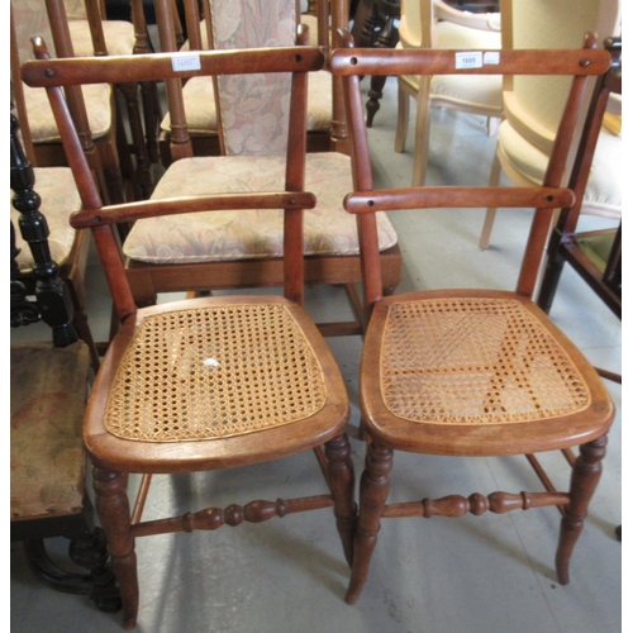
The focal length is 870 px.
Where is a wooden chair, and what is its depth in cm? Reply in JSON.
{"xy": [210, 341], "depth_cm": 130.2}
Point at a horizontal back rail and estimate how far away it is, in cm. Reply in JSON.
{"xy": [166, 66], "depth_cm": 124.2}
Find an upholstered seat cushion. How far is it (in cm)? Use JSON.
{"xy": [250, 223], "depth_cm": 145.9}
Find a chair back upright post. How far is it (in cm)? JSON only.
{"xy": [580, 188], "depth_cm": 146.0}
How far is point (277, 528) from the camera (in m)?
1.52
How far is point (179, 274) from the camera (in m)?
1.45
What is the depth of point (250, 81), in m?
1.61
